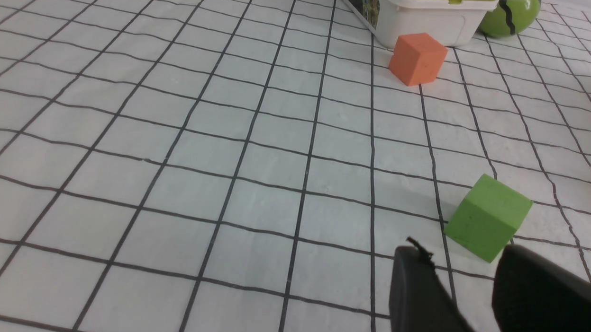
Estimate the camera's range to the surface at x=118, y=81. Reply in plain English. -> Approximately 35.6 centimeters.
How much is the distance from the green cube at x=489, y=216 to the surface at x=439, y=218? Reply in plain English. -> I get 4.3 centimeters.
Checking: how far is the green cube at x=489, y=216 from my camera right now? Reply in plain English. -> 26.2 centimeters or so.
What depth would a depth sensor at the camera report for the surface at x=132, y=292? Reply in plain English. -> 22.3 centimeters.
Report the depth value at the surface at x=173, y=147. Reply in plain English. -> Depth: 30.8 centimeters.
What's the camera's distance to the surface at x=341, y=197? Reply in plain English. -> 30.0 centimeters.
